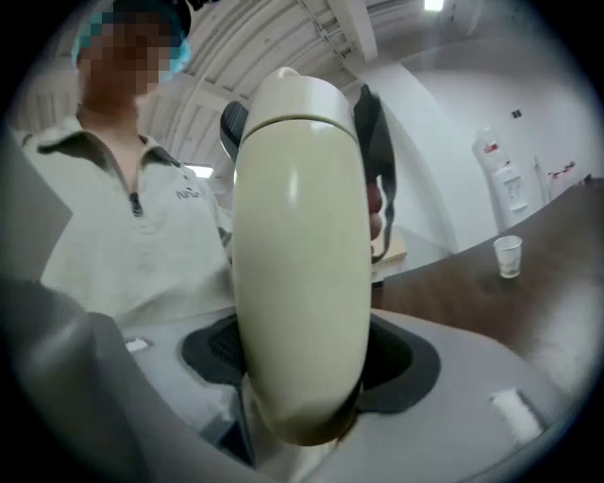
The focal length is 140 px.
spatial distance the spot at [201, 121] to the spot at [424, 185] (metres): 2.8
the spot at [434, 277] depth from viewpoint (metres): 0.4
the spot at [418, 165] z distance from camera (metres): 1.2
the spot at [423, 241] camera depth (metres): 1.4
